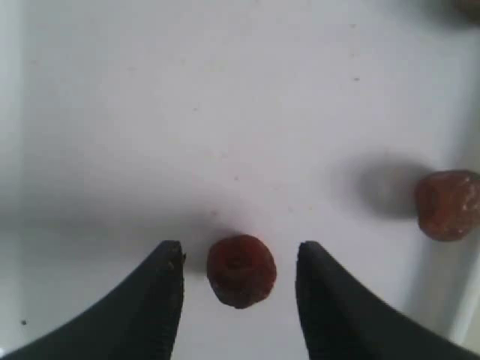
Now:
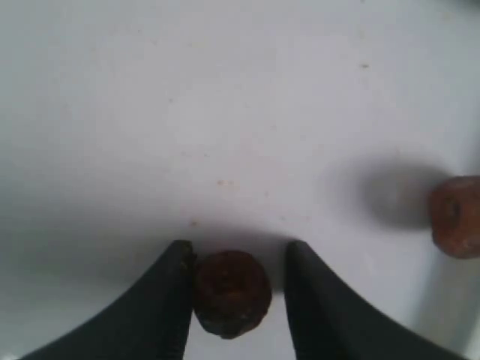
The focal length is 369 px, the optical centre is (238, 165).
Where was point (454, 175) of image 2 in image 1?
[435, 170]
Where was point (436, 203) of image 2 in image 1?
[421, 194]
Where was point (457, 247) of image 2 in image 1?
[438, 231]
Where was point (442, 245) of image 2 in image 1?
[426, 230]
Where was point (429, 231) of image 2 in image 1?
[416, 219]
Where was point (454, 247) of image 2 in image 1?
[435, 231]
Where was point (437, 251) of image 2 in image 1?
[423, 236]
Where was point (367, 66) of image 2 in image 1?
[359, 80]
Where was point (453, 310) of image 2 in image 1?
[440, 288]
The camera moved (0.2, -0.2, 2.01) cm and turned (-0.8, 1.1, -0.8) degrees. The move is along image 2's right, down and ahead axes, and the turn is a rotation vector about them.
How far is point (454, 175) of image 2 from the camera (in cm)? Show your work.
Same point in image 1: (435, 170)
Lens distortion: small
Corrected for the turn = (435, 170) rotated by (0.8, -1.1, 0.8) degrees = (426, 167)
Shift in x = 426 - 454 = -28 px
Pixels from centre = 426 - 238 = 188 px
Depth = (focal length * move right - pixels from centre * move ahead) / shift = (369 * 0.2 - 188 * 2.01) / (-28) = (73.8 - 377.88) / (-28) = -304.08 / (-28) = 10.9 cm
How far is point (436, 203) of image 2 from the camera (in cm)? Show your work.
Same point in image 1: (421, 194)
Lens distortion: small
Corrected for the turn = (421, 194) rotated by (0.8, -1.1, 0.8) degrees = (412, 191)
Shift in x = 412 - 436 = -24 px
Pixels from centre = 412 - 238 = 174 px
Depth = (focal length * move right - pixels from centre * move ahead) / shift = (369 * 0.2 - 174 * 2.01) / (-24) = (73.8 - 349.74) / (-24) = -275.94 / (-24) = 11.5 cm
